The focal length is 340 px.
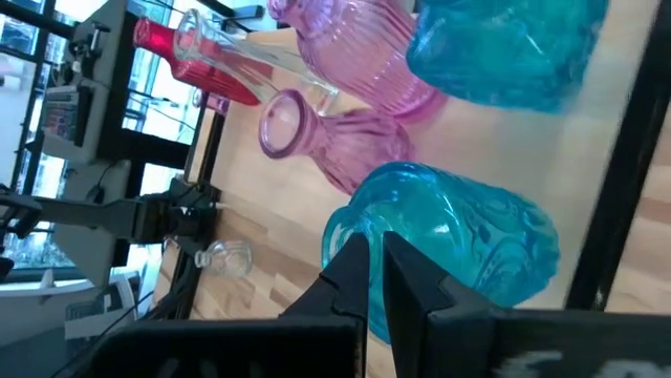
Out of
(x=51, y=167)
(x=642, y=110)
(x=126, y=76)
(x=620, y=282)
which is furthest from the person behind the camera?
(x=51, y=167)

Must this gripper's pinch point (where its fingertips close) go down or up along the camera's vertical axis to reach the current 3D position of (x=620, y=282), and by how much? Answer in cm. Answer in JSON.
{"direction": "down", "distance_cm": 5.8}

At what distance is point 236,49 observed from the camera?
0.262m

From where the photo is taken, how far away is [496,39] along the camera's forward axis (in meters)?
0.128

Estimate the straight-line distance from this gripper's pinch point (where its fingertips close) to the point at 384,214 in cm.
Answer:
1.5

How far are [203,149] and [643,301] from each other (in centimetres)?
72.3

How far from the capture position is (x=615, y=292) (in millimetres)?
278

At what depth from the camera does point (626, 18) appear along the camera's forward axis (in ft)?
0.581

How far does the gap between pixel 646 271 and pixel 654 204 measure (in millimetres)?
54

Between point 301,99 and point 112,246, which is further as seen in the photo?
point 112,246

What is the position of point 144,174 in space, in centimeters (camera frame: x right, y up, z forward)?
(-55.8, 4.1, 95.3)

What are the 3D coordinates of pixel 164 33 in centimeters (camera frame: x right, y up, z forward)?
(-16.4, 14.4, 31.0)

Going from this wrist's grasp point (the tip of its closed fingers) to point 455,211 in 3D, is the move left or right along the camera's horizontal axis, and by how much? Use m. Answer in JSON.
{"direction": "right", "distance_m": 0.031}

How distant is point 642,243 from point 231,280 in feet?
1.924

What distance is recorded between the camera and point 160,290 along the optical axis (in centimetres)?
80.5

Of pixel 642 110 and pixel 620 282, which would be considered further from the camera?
pixel 620 282

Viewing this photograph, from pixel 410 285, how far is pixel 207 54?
0.242 metres

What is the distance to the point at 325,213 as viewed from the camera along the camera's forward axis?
301mm

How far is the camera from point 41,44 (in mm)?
2449

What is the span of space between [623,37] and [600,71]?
0.063ft

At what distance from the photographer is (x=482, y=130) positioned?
220mm

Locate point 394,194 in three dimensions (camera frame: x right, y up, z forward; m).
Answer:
(0.019, -0.002, 0.124)

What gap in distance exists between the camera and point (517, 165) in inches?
8.03

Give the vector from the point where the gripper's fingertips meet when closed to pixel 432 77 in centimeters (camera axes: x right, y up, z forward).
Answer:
(3.1, 7.0, 4.8)

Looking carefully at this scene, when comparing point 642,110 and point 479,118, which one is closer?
point 642,110

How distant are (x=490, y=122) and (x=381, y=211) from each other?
0.446ft

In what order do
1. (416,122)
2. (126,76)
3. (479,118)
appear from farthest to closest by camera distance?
1. (126,76)
2. (416,122)
3. (479,118)
